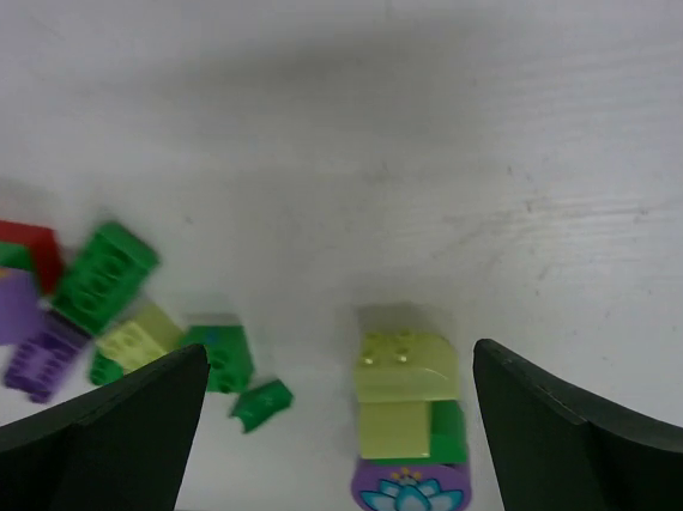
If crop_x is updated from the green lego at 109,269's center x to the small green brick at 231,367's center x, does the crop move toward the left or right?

Right

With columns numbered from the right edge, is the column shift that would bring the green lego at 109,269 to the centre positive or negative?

Negative

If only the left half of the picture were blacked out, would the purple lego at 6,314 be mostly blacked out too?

Yes

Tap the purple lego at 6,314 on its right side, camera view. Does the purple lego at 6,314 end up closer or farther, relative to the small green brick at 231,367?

Farther

